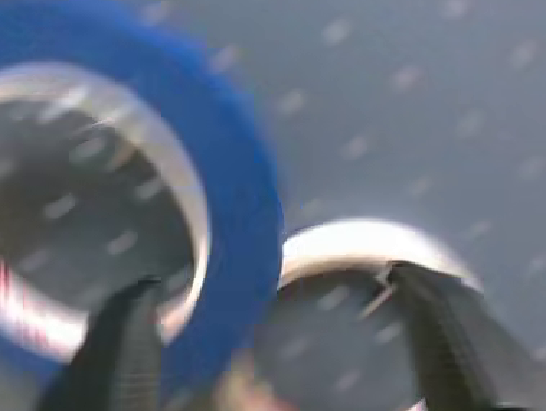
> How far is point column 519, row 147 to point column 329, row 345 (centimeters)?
Roughly 11.5 cm.
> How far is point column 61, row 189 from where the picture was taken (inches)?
The camera is 9.4 in from point column 61, row 189.
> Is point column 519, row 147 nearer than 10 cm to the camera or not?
nope
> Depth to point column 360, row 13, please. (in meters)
Depth: 0.208 m.
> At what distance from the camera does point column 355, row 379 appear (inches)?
10.4 in.
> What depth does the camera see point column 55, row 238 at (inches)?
Depth: 9.7 in.
